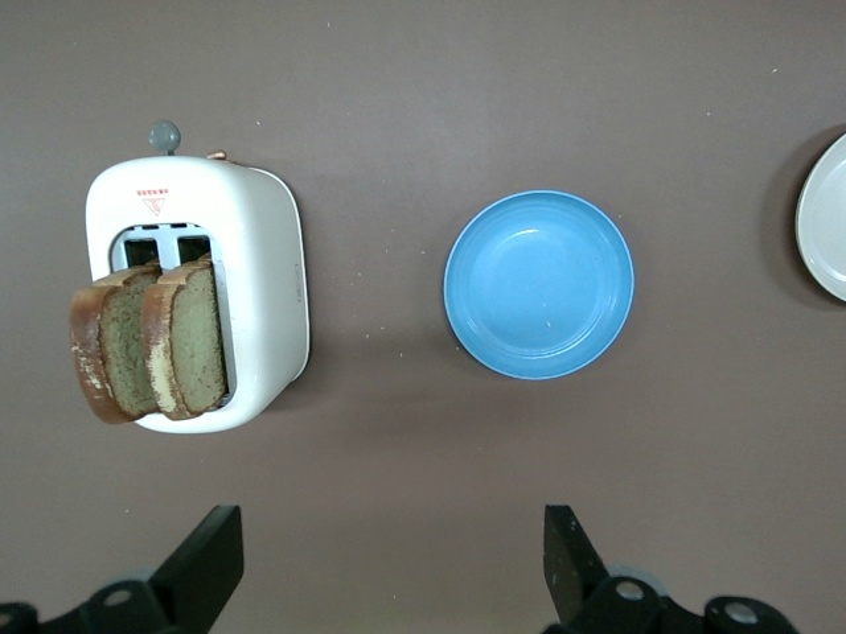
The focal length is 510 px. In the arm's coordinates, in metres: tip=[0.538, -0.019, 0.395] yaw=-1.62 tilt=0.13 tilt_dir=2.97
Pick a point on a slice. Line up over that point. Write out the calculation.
Slice: pixel (107, 346)
Where the gripper would land: (423, 299)
Error right in the picture ~ -0.205 m
Error up in the picture ~ 0.011 m (as if seen from straight overhead; perspective puts the point's pixel below the landing spot)
Picture right, in the arm's axes = (cos(yaw), sin(yaw)) = (cos(-1.62), sin(-1.62)) = (-0.049, -0.999)
Picture up, in the arm's axes = (-sin(yaw), cos(yaw)) = (0.999, -0.049)
Move = error right * picture right + error up * picture up = -0.205 * (-0.049, -0.999) + 0.011 * (0.999, -0.049) = (0.021, 0.204) m
Target = tip + move = (0.538, -0.019) + (0.021, 0.204) = (0.559, 0.185) m
Distance to move = sqrt(0.021**2 + 0.204**2) = 0.205 m
Already lined up (within 0.02 m)? 0.205 >= 0.02, so no
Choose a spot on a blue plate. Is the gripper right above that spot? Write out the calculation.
Blue plate: pixel (538, 280)
Where the gripper would land: (423, 299)
Error right in the picture ~ 0.123 m
Error up in the picture ~ 0.019 m
Picture right, in the arm's axes = (cos(yaw), sin(yaw)) = (cos(-1.62), sin(-1.62)) = (-0.049, -0.999)
Picture up, in the arm's axes = (-sin(yaw), cos(yaw)) = (0.999, -0.049)
Move = error right * picture right + error up * picture up = 0.123 * (-0.049, -0.999) + 0.019 * (0.999, -0.049) = (0.013, -0.124) m
Target = tip + move = (0.538, -0.019) + (0.013, -0.124) = (0.551, -0.143) m
Distance to move = sqrt(0.013**2 + (-0.124)**2) = 0.125 m
Lined up (within 0.02 m)? 0.125 >= 0.02, so no
